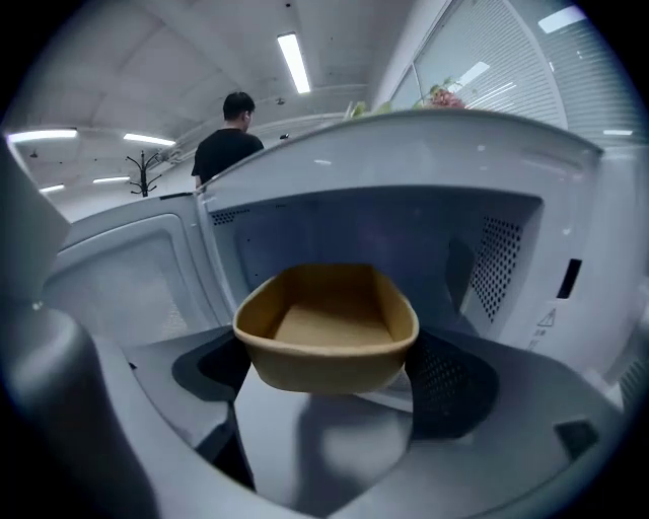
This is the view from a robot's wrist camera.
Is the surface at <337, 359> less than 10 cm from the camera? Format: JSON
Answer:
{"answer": true}
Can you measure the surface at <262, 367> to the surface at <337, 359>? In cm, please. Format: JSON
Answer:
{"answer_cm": 4.6}
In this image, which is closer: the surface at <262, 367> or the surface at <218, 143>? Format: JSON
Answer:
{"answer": "surface at <262, 367>"}
